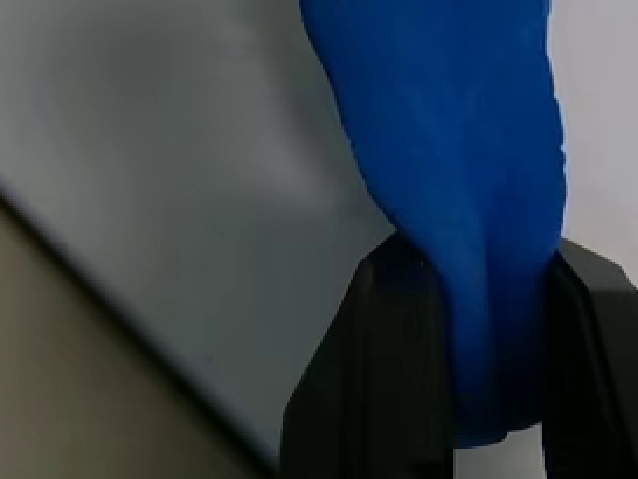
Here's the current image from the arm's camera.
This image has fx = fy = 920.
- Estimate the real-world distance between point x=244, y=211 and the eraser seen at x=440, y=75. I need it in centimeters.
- Estimated: 6.2cm.
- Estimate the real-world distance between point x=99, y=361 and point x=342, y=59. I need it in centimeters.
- Estimated: 8.9cm.
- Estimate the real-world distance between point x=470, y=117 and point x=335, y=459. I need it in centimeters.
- Estimated: 4.7cm.
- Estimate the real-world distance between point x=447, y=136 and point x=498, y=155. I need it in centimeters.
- Estimated: 0.7cm.
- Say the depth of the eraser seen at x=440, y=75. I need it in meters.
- Roughly 0.112m from the viewpoint.
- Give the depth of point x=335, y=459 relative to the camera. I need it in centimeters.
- Depth: 8.6cm.
